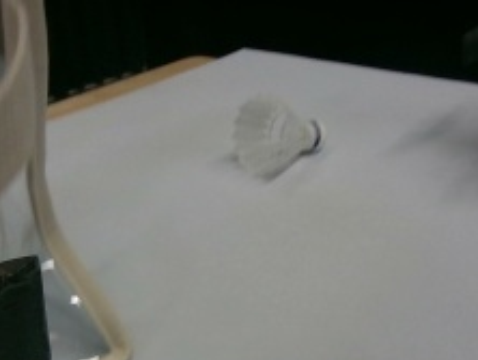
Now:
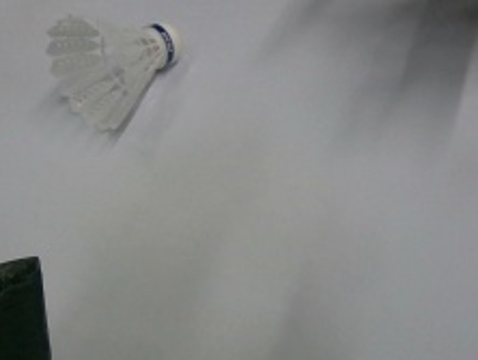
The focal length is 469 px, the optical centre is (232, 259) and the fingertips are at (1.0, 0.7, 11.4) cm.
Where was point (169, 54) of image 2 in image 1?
[315, 143]
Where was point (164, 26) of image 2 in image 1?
[319, 124]
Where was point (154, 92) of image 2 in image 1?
[299, 164]
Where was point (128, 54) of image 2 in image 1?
[290, 132]
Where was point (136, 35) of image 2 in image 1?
[298, 119]
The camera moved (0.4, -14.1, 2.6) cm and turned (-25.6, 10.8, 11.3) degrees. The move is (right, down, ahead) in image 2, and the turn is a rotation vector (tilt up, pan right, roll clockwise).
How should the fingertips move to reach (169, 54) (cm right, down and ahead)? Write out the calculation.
In image 1: (315, 143)
Lens distortion: small
Without the rotation = (315, 143) rotated by (25.6, -10.8, -11.3) degrees = (180, -133)
Disparity in y = -133 - 54 = -187 px
Pixels from centre = -133 - 259 = -392 px
Depth = (focal length · move down - pixels from centre · move ahead) / disparity = (469 · (-14.1) - (-392) · 2.6) / (-187) = (-6612.9 - (-1019.2)) / (-187) = -5593.7 / (-187) = 29.9 cm
Right of the camera = (x - centre x) · depth / focal length = (169 - 232) · 29.9 / 469 = -4.0 cm
Down from the camera = (y - centre y) · depth / focal length = (54 - 259) · 29.9 / 469 = -13.1 cm
From the fingertips = (right, down, depth) - fingertips = (-4.0, -13.1, 29.9) - (1.0, 0.7, 11.4) = (-5.0, -13.8, 18.5) cm
Between the fingers? no
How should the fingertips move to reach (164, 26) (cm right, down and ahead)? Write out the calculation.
In image 1: (319, 124)
Lens distortion: small
Without the rotation = (319, 124) rotated by (25.6, -10.8, -11.3) degrees = (180, -164)
Disparity in y = -164 - 26 = -190 px
Pixels from centre = -164 - 259 = -423 px
Depth = (focal length · move down - pixels from centre · move ahead) / disparity = (469 · (-14.1) - (-423) · 2.6) / (-190) = (-6612.9 - (-1099.8)) / (-190) = -5513.1 / (-190) = 29.0 cm
Right of the camera = (x - centre x) · depth / focal length = (164 - 232) · 29.0 / 469 = -4.2 cm
Down from the camera = (y - centre y) · depth / focal length = (26 - 259) · 29.0 / 469 = -14.4 cm
From the fingertips = (right, down, depth) - fingertips = (-4.2, -14.4, 29.0) - (1.0, 0.7, 11.4) = (-5.2, -15.1, 17.6) cm
Between the fingers? no
